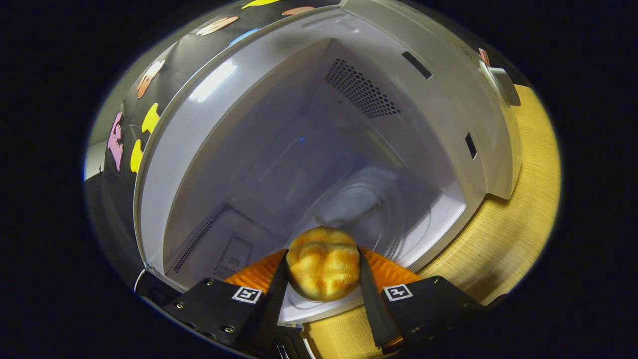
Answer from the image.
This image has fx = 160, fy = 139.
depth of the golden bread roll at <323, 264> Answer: 10.4 cm.
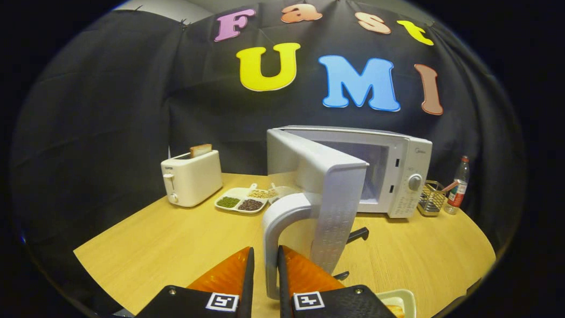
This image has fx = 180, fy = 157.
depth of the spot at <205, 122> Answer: 80.4 cm.
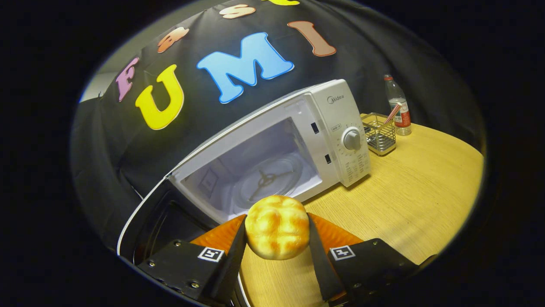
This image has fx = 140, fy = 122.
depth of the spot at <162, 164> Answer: 54.3 cm.
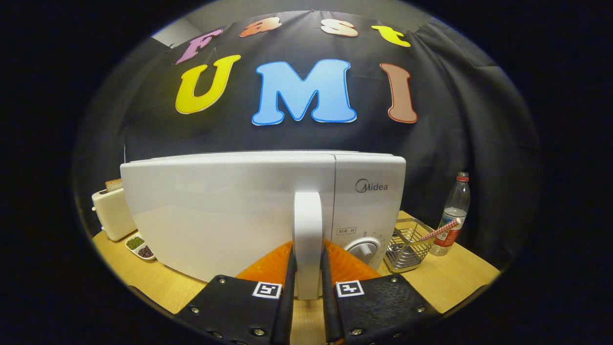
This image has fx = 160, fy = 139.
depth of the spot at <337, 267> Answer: 8.8 cm.
